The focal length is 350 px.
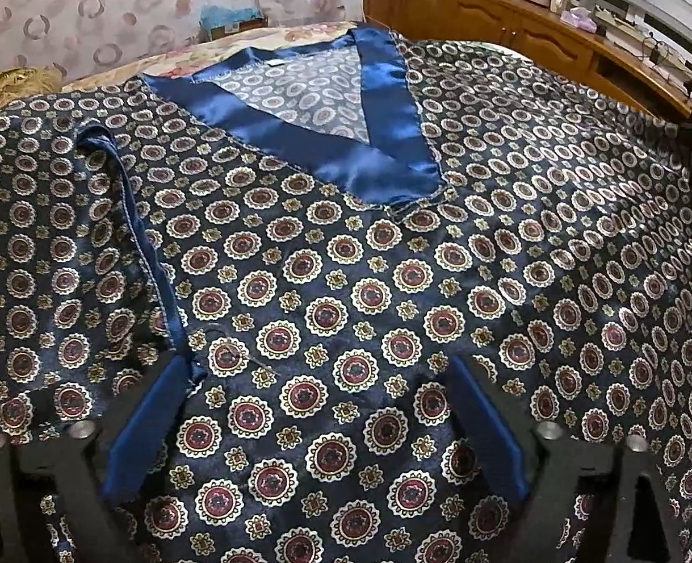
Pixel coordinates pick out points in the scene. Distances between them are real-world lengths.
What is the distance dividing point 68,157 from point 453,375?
0.728ft

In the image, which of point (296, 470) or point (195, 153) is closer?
point (296, 470)

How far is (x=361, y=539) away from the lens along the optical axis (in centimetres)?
8.4

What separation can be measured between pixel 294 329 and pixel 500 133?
19.4 cm

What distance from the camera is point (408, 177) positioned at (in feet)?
0.568

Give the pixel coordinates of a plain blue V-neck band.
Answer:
[381,133]

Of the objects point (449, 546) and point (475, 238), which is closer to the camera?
point (449, 546)

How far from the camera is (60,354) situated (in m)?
0.100

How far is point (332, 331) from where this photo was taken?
123 millimetres

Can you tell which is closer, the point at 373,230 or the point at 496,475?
the point at 496,475

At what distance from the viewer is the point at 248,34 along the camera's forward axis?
100.8 centimetres

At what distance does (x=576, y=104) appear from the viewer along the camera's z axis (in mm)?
263

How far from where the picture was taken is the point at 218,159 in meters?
0.176

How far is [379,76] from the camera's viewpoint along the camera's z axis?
24.2 cm

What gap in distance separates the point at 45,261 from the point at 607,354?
0.257 m

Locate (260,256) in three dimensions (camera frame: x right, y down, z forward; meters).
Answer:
(-0.035, -0.010, 0.140)

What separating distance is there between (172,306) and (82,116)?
0.551 ft

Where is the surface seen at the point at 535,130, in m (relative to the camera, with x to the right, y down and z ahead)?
(0.148, -0.112, 0.223)
